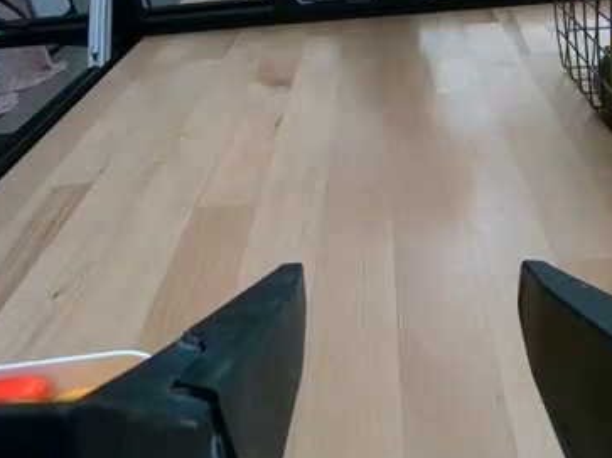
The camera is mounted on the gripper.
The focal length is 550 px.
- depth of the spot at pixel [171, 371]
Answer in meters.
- 0.067 meters
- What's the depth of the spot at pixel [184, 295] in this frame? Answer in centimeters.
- 32.1 centimeters
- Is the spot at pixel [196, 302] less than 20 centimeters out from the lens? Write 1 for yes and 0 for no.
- 0
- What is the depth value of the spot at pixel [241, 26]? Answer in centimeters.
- 75.3 centimeters
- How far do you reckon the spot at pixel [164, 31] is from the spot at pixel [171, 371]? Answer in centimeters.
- 79.1 centimeters
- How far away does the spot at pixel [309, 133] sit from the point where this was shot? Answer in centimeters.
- 46.8 centimeters
